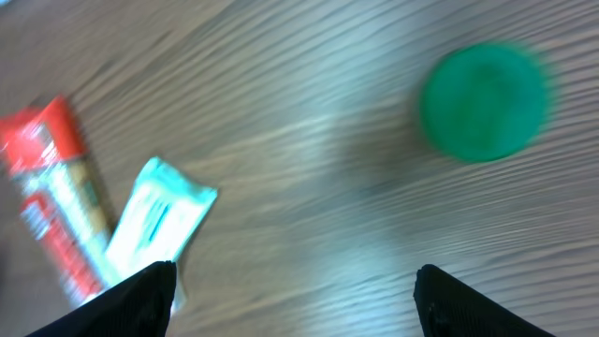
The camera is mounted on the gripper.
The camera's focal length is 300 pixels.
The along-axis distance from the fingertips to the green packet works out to 18.1 centimetres.
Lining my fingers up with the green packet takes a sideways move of 12.5 centimetres to the left.
